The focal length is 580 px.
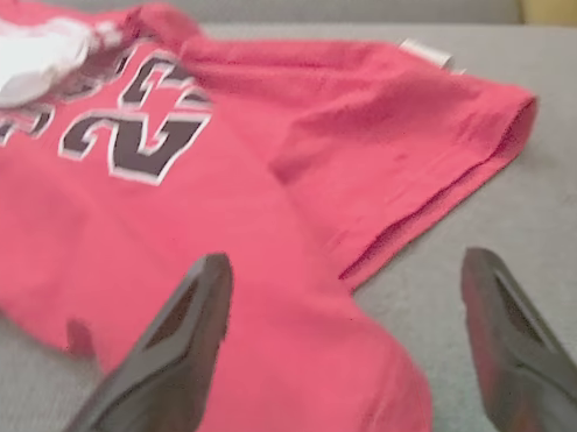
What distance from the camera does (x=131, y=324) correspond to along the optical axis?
0.602ft

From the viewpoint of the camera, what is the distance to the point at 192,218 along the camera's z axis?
0.232 meters

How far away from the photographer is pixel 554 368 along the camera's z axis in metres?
0.077

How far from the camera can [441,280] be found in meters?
0.217

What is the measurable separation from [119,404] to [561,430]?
0.057 meters

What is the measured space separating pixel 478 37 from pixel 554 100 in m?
0.095

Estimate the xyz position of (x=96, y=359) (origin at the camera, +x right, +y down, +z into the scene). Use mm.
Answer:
(-67, 50, 206)

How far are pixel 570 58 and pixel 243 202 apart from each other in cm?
24.3

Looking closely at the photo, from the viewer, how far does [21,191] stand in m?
0.254

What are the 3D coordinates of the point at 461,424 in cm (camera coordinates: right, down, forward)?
(5.5, 6.7, 17.8)

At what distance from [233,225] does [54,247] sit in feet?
0.229

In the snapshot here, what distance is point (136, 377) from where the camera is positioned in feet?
0.265

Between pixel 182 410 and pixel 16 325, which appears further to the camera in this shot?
pixel 16 325

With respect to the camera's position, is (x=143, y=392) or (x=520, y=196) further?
(x=520, y=196)

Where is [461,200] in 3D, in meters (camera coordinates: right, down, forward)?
(0.075, -0.007, 0.245)

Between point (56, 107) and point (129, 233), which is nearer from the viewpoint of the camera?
point (129, 233)

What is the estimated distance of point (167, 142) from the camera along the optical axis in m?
0.273

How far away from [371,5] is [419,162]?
34.8 cm

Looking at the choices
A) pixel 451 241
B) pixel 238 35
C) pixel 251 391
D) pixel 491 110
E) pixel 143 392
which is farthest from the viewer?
pixel 238 35

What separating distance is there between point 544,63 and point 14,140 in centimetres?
29.6

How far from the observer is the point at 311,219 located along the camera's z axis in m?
0.239

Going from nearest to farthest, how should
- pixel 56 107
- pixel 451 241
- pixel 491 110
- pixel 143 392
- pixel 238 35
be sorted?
1. pixel 143 392
2. pixel 451 241
3. pixel 491 110
4. pixel 56 107
5. pixel 238 35

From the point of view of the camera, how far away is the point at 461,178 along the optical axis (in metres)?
0.254
